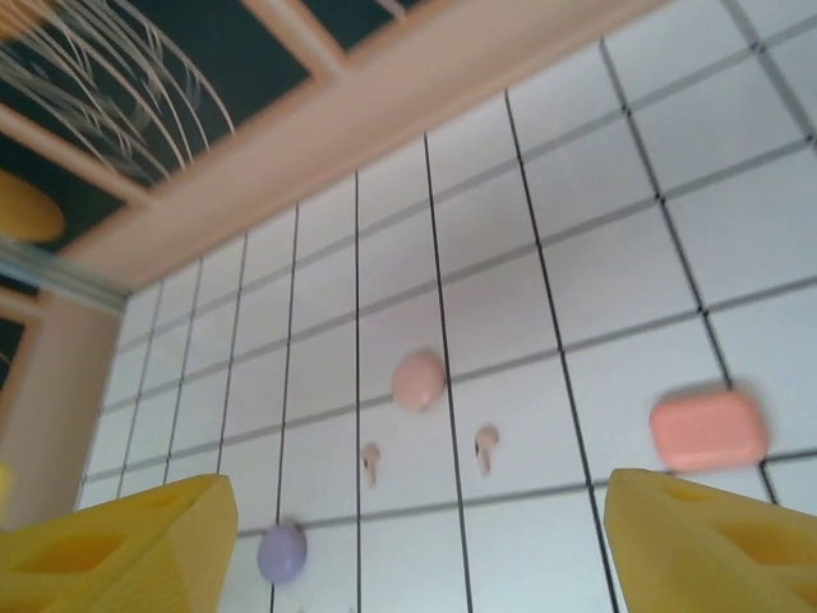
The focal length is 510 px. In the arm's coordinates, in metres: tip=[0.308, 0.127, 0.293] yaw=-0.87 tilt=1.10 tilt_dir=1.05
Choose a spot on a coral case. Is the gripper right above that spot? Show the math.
Coral case: at (707, 431)
Going straight down, the gripper lands at: (684, 566)
Gap right in the image ≈ 0.035 m
Gap up in the image ≈ 0.069 m
Image right, in the arm's axes = (cos(yaw), sin(yaw)) = (cos(-0.87), sin(-0.87)) = (0.645, -0.764)
Image up, in the arm's axes = (-sin(yaw), cos(yaw)) = (0.764, 0.645)
Move = gap right * image right + gap up * image up = 0.035 * (0.645, -0.764) + 0.069 * (0.764, 0.645) = (0.075, 0.018) m
Goal = tip + move = (0.308, 0.127) + (0.075, 0.018) = (0.383, 0.145) m
Distance to move = sqrt(0.075^2 + 0.018^2) = 0.077 m
Lined up (within 0.02 m)? 0.077 >= 0.02, so no
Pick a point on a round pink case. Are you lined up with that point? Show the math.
Round pink case: at (418, 381)
Going straight down, the gripper lands at: (684, 566)
Gap right in the image ≈ -0.170 m
Gap up in the image ≈ 0.150 m
Image right, in the arm's axes = (cos(yaw), sin(yaw)) = (cos(-0.87), sin(-0.87)) = (0.645, -0.764)
Image up, in the arm's axes = (-sin(yaw), cos(yaw)) = (0.764, 0.645)
Move = gap right * image right + gap up * image up = -0.170 * (0.645, -0.764) + 0.150 * (0.764, 0.645) = (0.005, 0.227) m
Goal = tip + move = (0.308, 0.127) + (0.005, 0.227) = (0.313, 0.354) m
Distance to move = sqrt(0.005^2 + 0.227^2) = 0.227 m
Lined up (within 0.02 m)? 0.227 >= 0.02, so no
